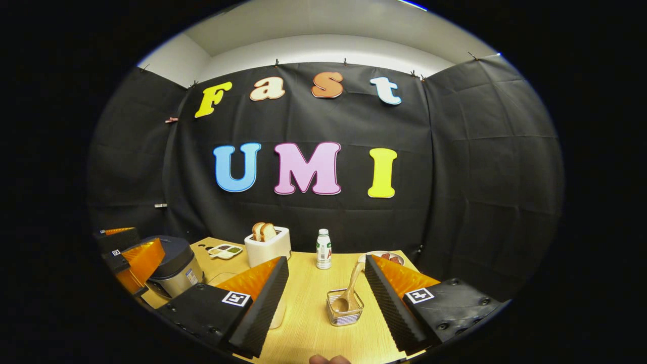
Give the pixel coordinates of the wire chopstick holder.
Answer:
(344, 316)

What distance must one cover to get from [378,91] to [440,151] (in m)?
0.610

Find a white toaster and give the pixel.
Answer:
(268, 245)

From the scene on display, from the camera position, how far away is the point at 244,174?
0.844m

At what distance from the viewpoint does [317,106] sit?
87.3 cm

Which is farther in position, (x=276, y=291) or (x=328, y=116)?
(x=328, y=116)

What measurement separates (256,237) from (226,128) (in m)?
0.775

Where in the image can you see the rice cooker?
(174, 265)

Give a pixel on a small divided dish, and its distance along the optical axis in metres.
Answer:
(225,250), 0.645 metres

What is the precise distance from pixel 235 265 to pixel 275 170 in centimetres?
59.1

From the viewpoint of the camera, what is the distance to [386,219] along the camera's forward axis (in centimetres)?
89.2

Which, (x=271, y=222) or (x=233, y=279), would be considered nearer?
(x=233, y=279)

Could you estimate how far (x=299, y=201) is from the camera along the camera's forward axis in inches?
34.35

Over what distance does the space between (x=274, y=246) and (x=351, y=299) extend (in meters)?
0.372

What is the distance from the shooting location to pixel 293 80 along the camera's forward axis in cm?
85.6

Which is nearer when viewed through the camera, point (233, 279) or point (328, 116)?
point (233, 279)

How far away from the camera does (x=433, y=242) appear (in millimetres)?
825

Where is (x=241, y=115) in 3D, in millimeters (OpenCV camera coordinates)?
(-538, -502, 837)

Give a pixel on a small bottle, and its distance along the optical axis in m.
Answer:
(323, 249), 0.596 m

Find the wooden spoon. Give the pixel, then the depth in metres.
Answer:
[349,293], 0.322 metres

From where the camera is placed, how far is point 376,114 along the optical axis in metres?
0.889

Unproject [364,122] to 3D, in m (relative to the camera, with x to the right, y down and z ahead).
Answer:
(0.221, -0.430, 0.886)

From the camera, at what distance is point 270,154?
2.818 feet
